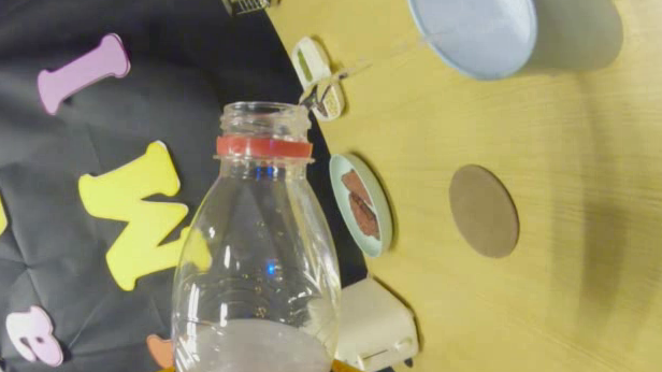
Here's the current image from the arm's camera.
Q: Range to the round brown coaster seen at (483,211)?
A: approximately 0.332 m
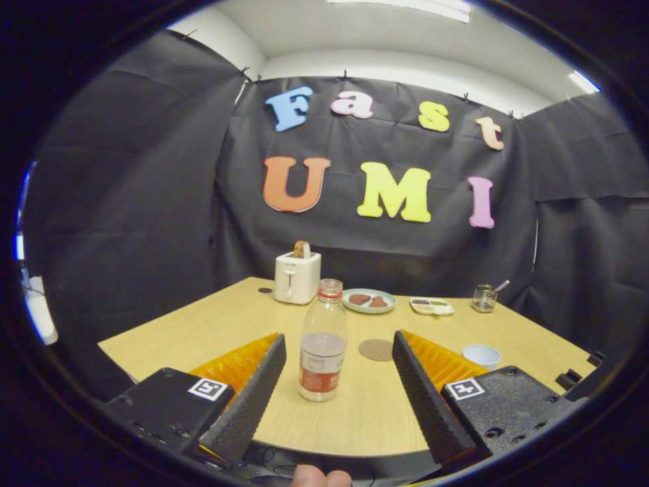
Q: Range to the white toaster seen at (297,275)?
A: approximately 0.704 m
